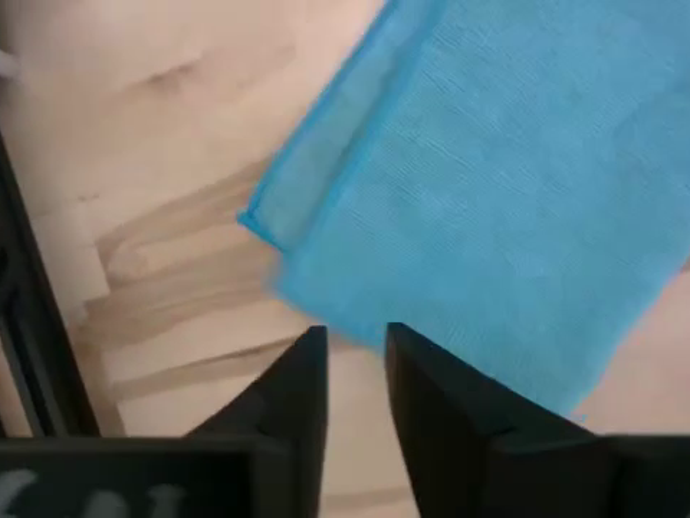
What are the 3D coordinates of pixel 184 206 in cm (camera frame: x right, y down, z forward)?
(-7.6, -2.5, 21.5)

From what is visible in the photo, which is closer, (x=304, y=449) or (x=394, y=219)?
(x=304, y=449)

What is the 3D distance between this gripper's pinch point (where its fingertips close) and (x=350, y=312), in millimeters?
102

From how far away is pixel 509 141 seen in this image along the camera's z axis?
19.7 cm

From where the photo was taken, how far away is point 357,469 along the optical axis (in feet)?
0.719

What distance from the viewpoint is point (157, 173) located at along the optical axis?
0.704 feet

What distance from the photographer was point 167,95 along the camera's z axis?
0.210 metres

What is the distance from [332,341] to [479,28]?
0.146 metres

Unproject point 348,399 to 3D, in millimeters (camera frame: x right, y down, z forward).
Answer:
(1, 65, 216)

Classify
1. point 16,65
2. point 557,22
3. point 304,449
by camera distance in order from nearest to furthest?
point 304,449, point 557,22, point 16,65

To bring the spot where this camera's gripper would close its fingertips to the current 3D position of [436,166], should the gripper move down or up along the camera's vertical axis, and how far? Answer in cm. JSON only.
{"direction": "up", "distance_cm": 6.0}

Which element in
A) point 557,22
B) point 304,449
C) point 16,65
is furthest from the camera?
point 16,65

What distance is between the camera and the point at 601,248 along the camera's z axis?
7.82 inches

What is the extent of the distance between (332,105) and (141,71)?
9.2 centimetres

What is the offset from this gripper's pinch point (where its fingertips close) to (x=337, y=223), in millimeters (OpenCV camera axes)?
(-6, -36, 98)

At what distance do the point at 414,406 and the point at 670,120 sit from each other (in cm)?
17.7

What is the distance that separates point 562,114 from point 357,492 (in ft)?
0.623

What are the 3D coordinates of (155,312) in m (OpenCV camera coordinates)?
(-0.093, 0.027, 0.222)

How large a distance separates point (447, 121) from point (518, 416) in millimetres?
157

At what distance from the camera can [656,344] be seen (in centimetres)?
20.0

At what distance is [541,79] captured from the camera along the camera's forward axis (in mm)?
194

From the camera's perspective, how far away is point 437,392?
0.072 m

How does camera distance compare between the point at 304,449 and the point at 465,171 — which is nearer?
the point at 304,449

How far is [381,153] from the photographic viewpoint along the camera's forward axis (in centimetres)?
20.3

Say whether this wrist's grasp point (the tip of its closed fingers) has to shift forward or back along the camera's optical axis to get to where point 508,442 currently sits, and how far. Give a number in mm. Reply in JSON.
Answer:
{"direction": "back", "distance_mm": 53}

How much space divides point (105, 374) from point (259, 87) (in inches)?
6.36
